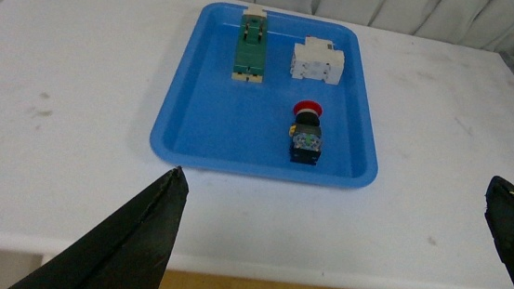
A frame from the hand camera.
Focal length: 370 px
(1) Ignore everything else; how wide is the white blocky component?
Solution: 76 millimeters
(2) Would a 30 millimeters slot accommodate the green-topped cream block widthwise? (Y/N)
Solution: N
(3) Which of these two is further from the camera: the blue tray, the white blocky component?
Solution: the white blocky component
(4) Which sits further from the lens, the green-topped cream block or the button?
Solution: the green-topped cream block
